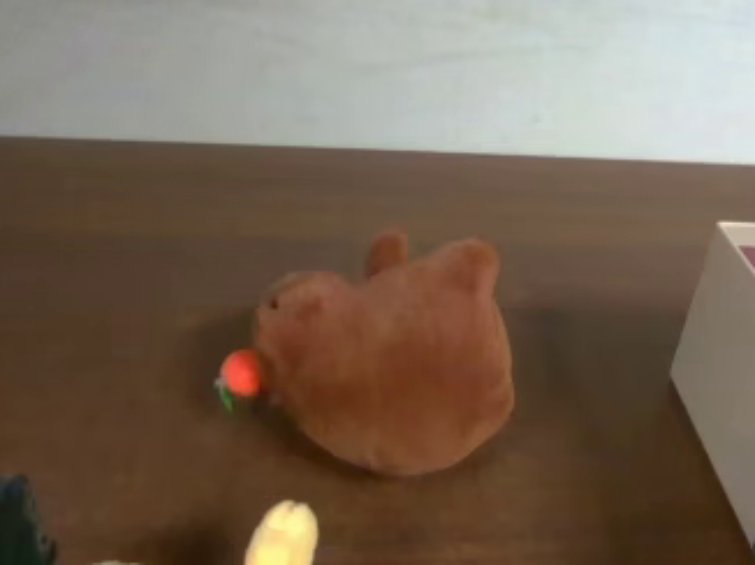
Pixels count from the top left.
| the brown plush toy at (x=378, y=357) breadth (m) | 0.09 |
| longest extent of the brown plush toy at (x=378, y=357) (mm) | 122 |
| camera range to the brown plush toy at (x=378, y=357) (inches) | 12 |
